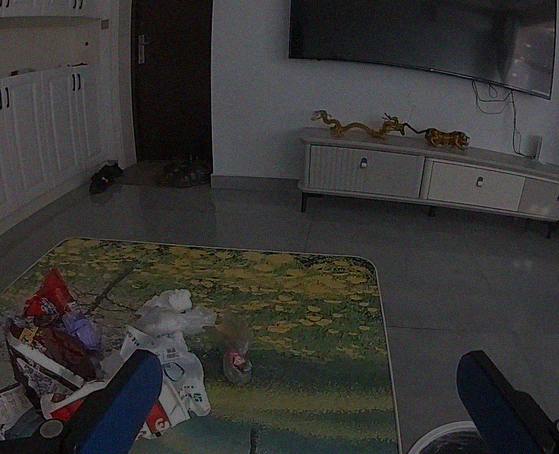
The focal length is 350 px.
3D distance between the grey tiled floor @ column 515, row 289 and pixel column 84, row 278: 151 cm.
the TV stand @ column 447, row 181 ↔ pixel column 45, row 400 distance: 184 cm.
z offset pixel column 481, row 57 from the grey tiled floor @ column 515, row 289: 34 cm.
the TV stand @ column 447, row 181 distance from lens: 167 cm.
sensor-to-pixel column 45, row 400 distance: 23 cm.
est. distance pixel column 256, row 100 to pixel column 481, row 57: 132 cm.
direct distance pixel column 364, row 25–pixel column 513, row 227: 148 cm.
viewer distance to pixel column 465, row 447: 45 cm.
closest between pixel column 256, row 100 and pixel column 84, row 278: Pixel column 84, row 278.
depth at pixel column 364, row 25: 163 cm.
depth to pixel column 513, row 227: 181 cm.
